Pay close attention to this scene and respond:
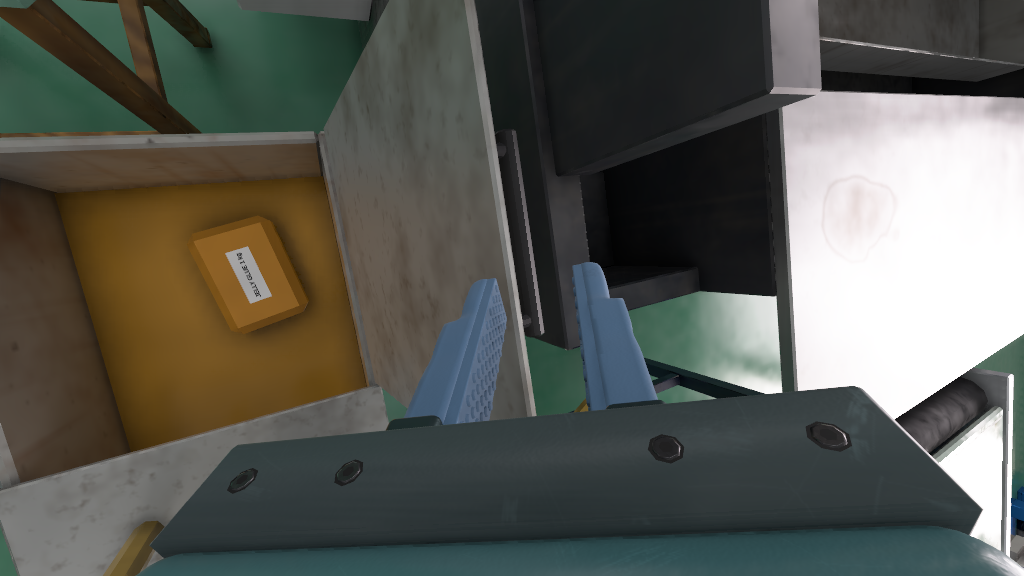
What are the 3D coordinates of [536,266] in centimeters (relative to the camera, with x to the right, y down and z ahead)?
(2.3, -2.0, 35.8)

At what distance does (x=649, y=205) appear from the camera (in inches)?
19.58

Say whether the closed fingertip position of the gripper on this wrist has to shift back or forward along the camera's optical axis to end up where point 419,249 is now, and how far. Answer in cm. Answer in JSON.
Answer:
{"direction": "forward", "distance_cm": 13.7}

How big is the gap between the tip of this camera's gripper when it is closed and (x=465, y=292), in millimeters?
98

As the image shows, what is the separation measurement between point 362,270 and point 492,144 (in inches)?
11.94

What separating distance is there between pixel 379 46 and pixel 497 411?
10.55 inches

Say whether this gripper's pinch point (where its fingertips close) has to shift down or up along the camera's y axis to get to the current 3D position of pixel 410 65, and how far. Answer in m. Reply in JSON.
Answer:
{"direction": "up", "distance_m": 0.143}

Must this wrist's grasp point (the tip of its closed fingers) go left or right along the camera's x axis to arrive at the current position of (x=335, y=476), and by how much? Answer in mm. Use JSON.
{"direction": "left", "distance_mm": 40}

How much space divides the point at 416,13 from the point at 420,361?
9.99 inches

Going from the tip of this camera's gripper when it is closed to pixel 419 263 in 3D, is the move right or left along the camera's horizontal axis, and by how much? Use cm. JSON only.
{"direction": "left", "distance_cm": 8.2}

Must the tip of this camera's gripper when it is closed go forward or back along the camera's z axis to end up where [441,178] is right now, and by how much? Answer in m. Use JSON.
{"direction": "forward", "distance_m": 0.085}

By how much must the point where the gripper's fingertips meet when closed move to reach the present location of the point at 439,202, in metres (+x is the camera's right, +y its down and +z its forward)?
(-0.057, -0.057, 0.094)

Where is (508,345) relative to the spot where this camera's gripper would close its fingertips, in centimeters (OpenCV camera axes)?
(-1.2, 3.0, 5.9)

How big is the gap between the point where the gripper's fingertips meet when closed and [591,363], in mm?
61

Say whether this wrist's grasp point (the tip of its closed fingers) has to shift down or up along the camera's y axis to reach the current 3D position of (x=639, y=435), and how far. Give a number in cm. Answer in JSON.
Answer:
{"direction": "down", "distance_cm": 2.0}

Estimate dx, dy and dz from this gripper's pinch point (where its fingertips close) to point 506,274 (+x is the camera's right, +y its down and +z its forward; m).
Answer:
(-0.013, -0.009, 0.048)

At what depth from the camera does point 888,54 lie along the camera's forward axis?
56.9 cm

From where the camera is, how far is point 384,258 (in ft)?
1.197

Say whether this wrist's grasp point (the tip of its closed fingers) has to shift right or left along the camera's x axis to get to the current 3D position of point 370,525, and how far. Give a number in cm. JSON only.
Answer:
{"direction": "left", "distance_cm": 3.0}

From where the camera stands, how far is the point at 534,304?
25.1 cm
